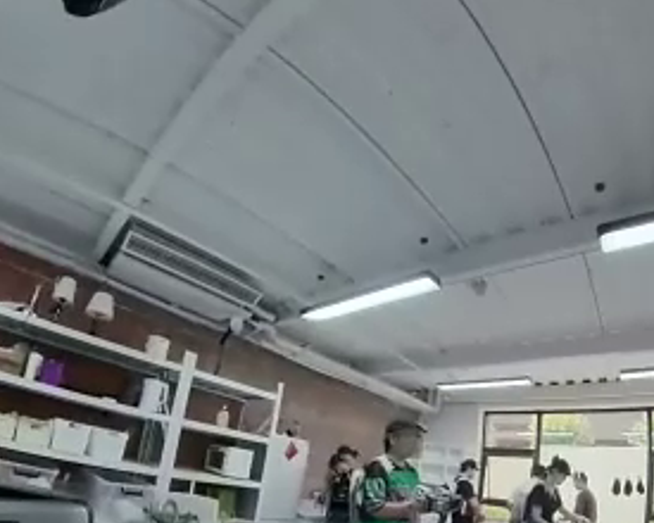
Q: how far is the point at (120, 360) from the point at (179, 331) in real life
Use cm. Roughly is fine.
A: 94 centimetres
Q: The point at (101, 127) is how far from the camera, in cm? Roughly is fine.
A: 202 centimetres
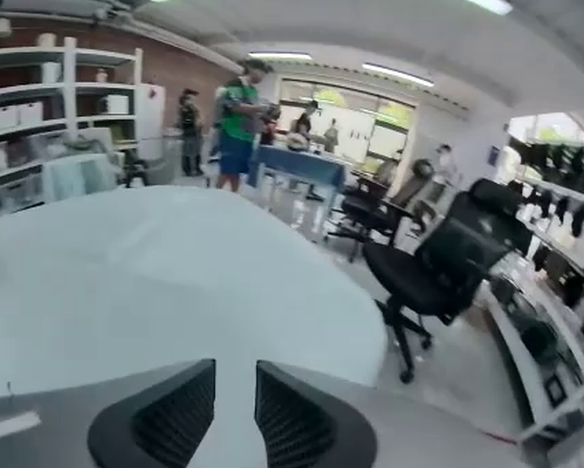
Q: how far is the point at (328, 246) from the point at (363, 229) in real life
Use cm. Roughly is fine.
A: 45 centimetres
Q: The point at (363, 229) is how far from the camera, in cm? Roughly is fine.
A: 234 centimetres
